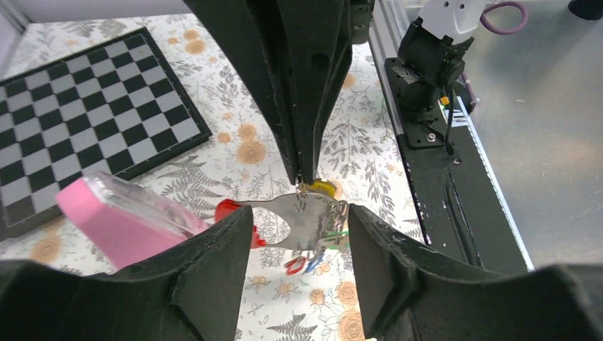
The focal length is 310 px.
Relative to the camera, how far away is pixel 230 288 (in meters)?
0.101

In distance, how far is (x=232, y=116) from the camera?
0.524 meters

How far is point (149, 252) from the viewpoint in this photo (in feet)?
0.988

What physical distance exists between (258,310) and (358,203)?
198 millimetres

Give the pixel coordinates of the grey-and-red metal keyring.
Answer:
(307, 221)

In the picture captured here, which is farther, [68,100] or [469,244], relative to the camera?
[68,100]

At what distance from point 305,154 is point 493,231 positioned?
38.5 cm

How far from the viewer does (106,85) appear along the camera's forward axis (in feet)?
1.747

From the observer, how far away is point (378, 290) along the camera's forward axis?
0.268ft

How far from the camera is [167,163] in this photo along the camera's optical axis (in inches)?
18.92

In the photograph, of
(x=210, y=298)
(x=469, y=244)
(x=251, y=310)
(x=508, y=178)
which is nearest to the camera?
(x=210, y=298)

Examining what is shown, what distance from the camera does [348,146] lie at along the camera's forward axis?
493 mm

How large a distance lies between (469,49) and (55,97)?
0.766 meters

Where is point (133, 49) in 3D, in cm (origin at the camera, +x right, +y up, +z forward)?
(-32.3, 23.7, 57.6)

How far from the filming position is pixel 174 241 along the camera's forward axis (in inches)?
12.59

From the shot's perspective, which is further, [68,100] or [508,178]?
[68,100]

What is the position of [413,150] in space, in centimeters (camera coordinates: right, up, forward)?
(17.6, 3.7, 48.6)

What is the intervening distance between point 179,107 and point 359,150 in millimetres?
305
